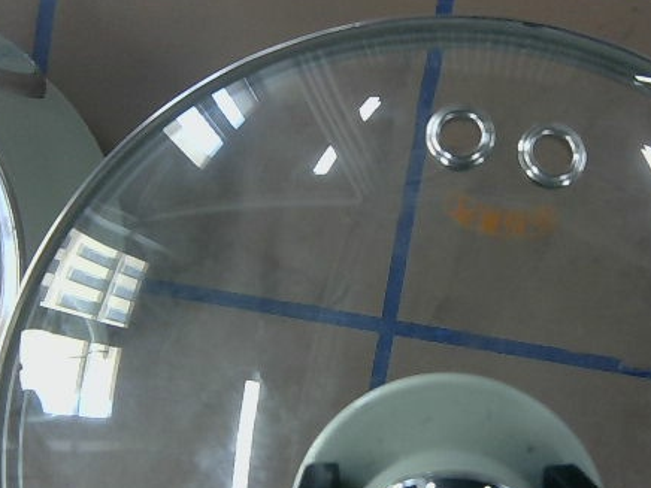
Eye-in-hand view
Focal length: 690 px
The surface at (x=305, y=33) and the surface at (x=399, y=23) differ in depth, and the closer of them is the surface at (x=399, y=23).
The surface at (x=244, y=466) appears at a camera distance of two hundred thirty-nine millimetres.
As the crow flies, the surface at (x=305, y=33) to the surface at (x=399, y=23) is two hundred fifty-eight millimetres.
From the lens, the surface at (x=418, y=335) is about three hundred eighty-four millimetres away.
